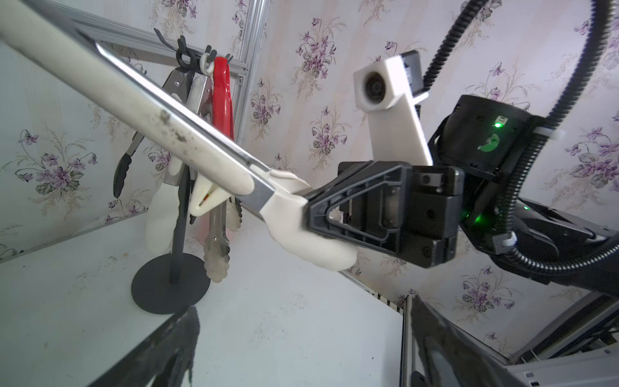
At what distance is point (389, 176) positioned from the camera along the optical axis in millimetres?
150

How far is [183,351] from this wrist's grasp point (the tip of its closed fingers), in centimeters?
4.9

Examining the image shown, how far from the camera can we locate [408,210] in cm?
15.6

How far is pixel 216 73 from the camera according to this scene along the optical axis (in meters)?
0.284

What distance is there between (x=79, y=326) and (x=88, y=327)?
0.013 m

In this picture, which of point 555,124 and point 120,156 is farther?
point 120,156

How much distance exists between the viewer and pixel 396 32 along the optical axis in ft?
1.721

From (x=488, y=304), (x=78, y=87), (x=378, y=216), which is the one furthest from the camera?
(x=488, y=304)

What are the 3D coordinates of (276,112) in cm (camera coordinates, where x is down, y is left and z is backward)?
(-23.8, 9.6, -70.6)

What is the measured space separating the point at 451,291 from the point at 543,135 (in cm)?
58.2

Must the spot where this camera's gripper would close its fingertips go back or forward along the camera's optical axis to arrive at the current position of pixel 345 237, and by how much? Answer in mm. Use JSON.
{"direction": "forward", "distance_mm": 43}

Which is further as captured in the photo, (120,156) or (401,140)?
(120,156)

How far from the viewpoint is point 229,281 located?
0.494 metres

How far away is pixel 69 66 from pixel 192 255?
1.638 ft

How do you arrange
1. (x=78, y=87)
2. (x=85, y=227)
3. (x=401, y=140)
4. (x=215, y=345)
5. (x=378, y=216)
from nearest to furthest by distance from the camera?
(x=78, y=87), (x=378, y=216), (x=401, y=140), (x=215, y=345), (x=85, y=227)

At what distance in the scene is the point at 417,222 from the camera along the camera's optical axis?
0.154 m

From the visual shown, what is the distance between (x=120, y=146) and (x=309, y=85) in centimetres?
50.0

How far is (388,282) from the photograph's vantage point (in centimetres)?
68.5

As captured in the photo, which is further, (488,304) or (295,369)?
(488,304)

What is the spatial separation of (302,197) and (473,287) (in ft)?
2.261

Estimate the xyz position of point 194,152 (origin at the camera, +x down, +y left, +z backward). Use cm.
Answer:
(-1.8, 5.5, -10.8)

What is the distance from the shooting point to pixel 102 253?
0.447 meters

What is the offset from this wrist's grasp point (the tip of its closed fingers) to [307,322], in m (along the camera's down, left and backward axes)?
(0.221, -0.002, -0.382)

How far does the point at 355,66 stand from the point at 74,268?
0.743 metres

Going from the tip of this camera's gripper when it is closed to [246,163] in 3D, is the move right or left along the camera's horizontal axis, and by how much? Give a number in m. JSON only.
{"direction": "left", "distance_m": 0.034}

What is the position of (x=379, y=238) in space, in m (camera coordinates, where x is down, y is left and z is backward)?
(0.031, -0.051, -0.149)

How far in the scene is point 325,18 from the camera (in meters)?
0.579
